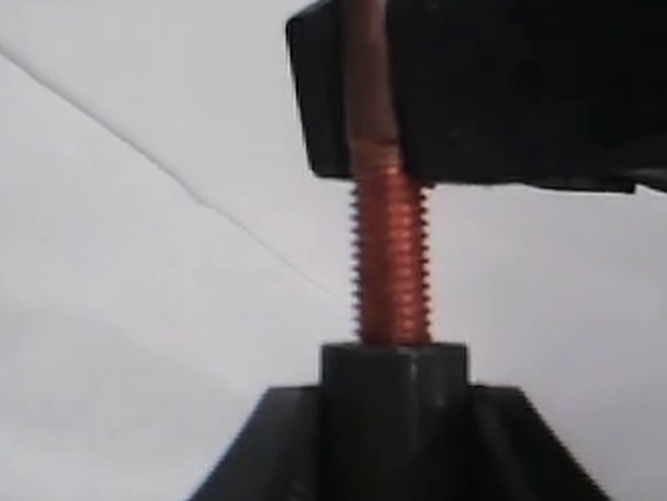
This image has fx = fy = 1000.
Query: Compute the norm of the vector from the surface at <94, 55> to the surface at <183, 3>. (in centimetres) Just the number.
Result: 7.9
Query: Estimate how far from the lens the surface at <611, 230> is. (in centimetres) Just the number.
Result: 65.4
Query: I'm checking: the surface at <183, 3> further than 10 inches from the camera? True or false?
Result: True
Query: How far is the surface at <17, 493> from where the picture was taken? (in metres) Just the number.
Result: 0.451
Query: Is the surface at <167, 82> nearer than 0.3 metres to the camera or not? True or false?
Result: False
